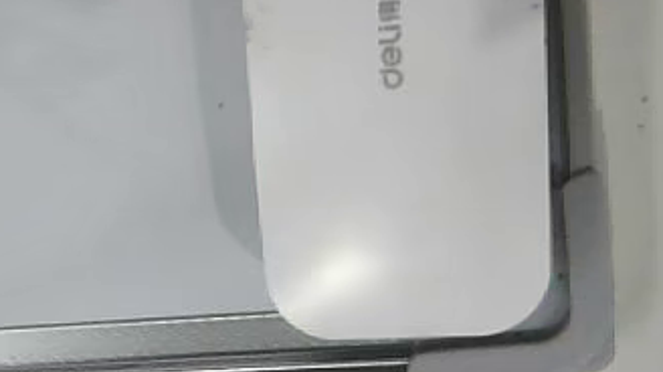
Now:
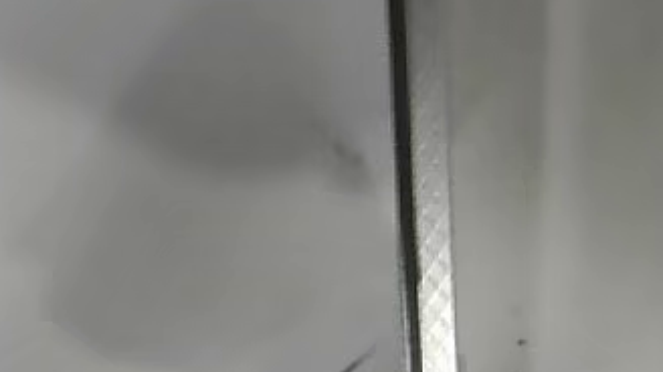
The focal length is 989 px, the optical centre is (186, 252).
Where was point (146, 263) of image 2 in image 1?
out of view
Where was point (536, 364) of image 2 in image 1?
[653, 108]
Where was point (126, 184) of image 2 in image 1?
out of view
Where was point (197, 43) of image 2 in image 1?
out of view
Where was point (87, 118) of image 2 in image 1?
out of view
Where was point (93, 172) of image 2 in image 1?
out of view
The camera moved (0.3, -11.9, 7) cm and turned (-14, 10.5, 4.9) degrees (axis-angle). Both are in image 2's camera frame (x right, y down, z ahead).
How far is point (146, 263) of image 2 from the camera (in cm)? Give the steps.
In image 1: out of view, so can't triangulate
Estimated depth ~ 11.4 cm
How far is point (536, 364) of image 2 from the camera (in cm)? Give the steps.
In image 1: (653, 108)
Lens distortion: small
With the camera's turn undone = (653, 108) rotated by (14, -10.5, -4.9) degrees = (447, -168)
Disparity in y = -168 - 364 = -532 px
Pixels from centre = -168 - 252 = -420 px
Depth = (focal length * move down - pixels from centre * move ahead) / disparity = (989 * (-11.9) - (-420) * 7) / (-532) = (-11769.1 - (-2940)) / (-532) = -8829.1 / (-532) = 16.6 cm
